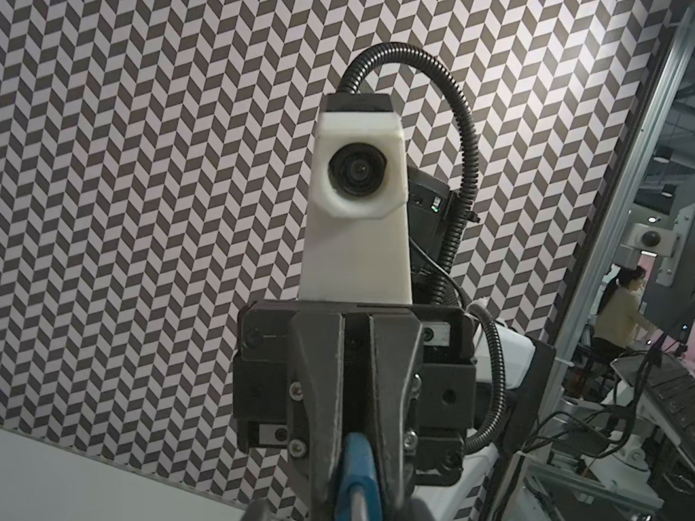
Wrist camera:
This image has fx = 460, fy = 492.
### Work out how far the surface at (40, 126) is from the camera's viewpoint. (Unit: centimeters) Return JSON.
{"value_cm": 68.6}

### Would you say the blue padlock at (353, 477) lies more than 28 centimetres from where the camera is? Return JSON.
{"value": false}

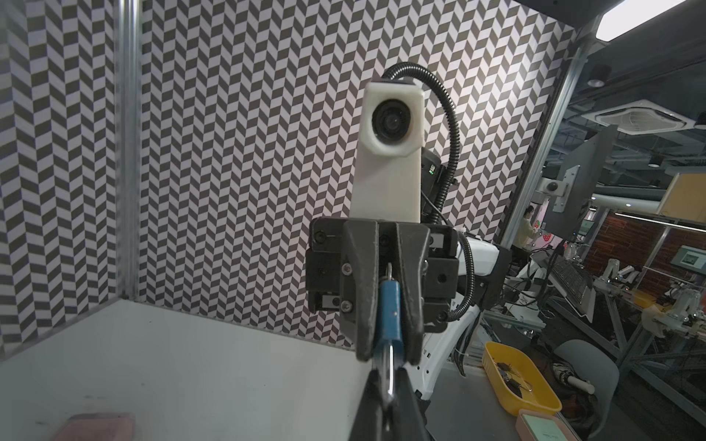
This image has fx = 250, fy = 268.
### Work out how far the surface at (499, 333) is from the camera's viewpoint. (Unit: centimeters) Return JSON.
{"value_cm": 114.1}

### Would you say the blue padlock at (389, 312) lies more than 15 centimetres from where the camera is? Return JSON.
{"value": false}

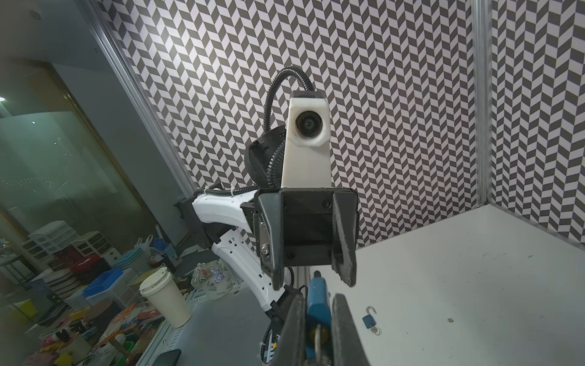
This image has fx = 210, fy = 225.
### Work out how far the key at (317, 339) is from the camera's viewpoint. (Unit: centimeters) Return JSON.
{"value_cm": 6.5}

### Would you say the surface at (378, 260) lies more than 30 centimetres from where the camera is? Return JSON.
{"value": true}

